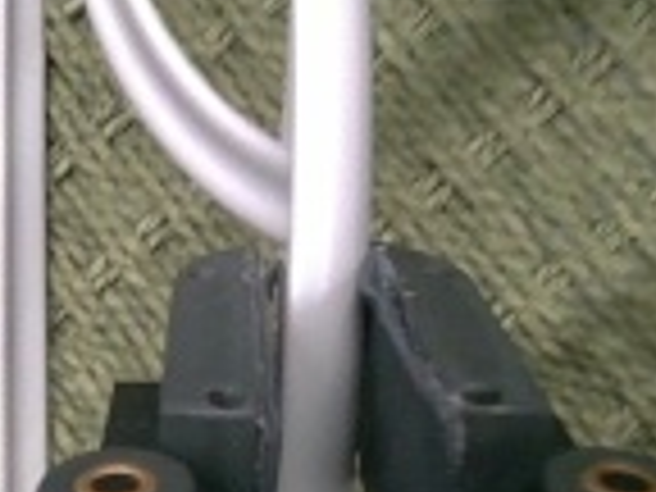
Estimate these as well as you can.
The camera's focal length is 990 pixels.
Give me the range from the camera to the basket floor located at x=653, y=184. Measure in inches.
7.4 in

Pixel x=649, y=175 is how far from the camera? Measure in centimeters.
18.8 cm

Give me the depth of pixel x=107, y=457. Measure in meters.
0.074 m

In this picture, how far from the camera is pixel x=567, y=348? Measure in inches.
7.2 in

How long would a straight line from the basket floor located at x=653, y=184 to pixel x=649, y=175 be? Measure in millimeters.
2 mm

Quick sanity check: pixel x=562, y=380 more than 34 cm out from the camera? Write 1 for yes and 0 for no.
0

